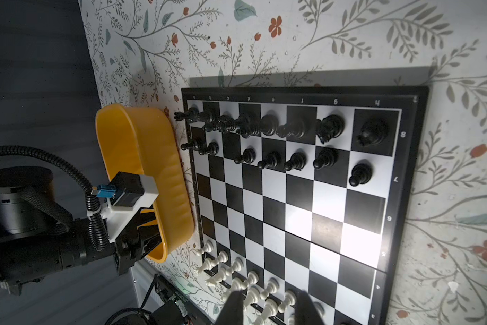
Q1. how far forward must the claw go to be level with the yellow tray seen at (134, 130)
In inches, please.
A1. About 9.8 in

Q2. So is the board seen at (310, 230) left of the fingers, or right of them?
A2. Right

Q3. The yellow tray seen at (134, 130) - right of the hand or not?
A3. No

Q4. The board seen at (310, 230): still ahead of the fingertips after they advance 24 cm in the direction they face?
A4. No

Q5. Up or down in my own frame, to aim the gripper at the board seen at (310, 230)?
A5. Down

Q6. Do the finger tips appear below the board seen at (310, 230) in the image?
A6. Yes

